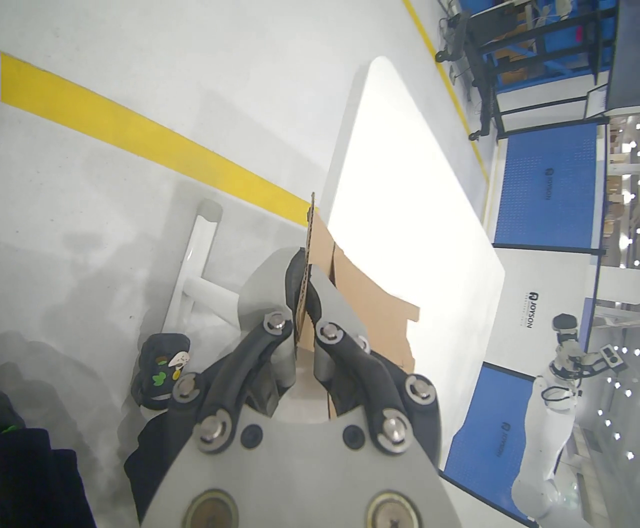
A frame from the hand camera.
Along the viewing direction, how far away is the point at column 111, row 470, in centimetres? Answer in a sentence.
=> The camera sees the point at column 111, row 470 at a depth of 58.4 centimetres.
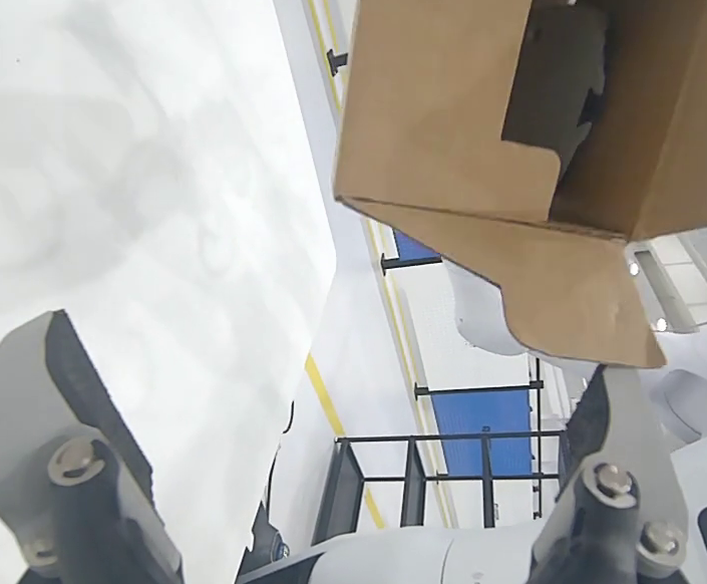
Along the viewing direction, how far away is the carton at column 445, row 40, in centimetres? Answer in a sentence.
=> The camera sees the carton at column 445, row 40 at a depth of 10.7 centimetres.
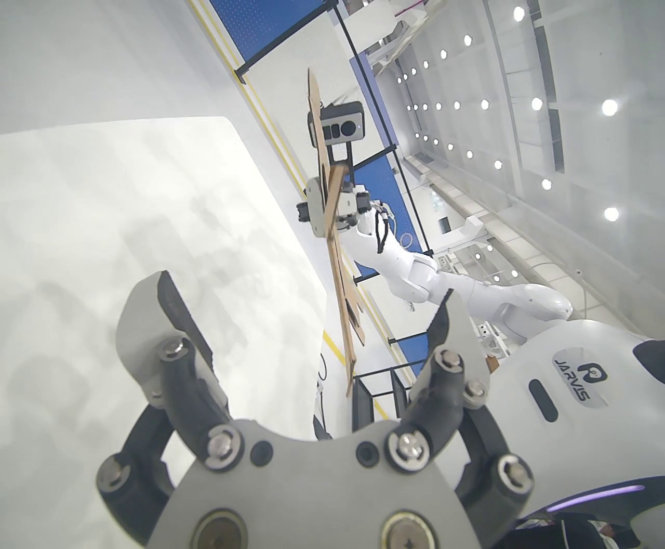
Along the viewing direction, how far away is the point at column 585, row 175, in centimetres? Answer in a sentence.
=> The camera sees the point at column 585, row 175 at a depth of 320.9 centimetres.
